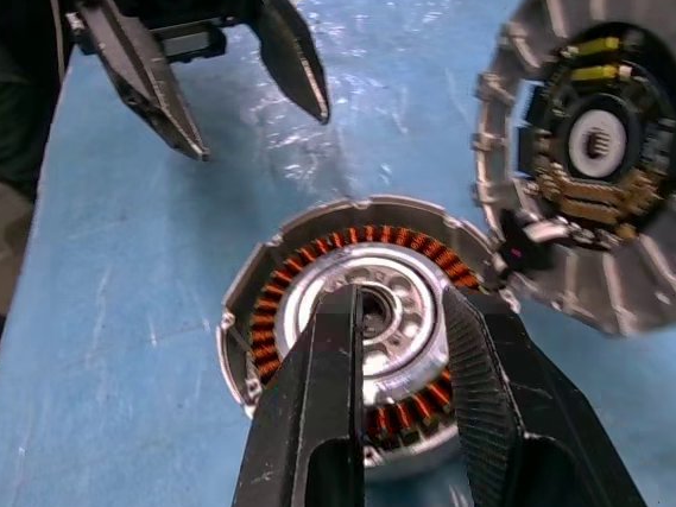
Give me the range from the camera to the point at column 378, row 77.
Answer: 0.277 metres
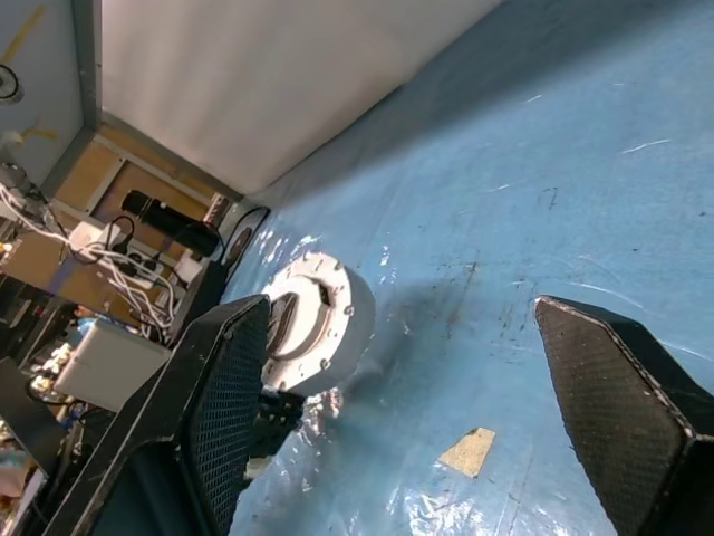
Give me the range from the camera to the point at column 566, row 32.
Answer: 0.345 metres
